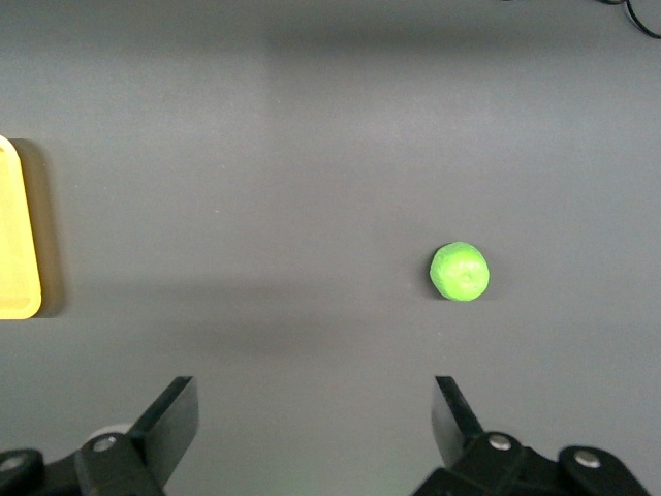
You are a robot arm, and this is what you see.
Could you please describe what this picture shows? A robot gripper's two black fingers reach over a plain grey surface with a small bright green round object on the right and part of a yellow object at the left edge.
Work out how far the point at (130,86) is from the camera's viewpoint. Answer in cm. 53.7 cm.
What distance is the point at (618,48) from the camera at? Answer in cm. 50.2 cm.
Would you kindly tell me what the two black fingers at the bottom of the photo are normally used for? Grasping and holding objects.
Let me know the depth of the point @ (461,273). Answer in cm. 49.8 cm.
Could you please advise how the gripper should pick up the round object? Close both fingers gently around its sides.
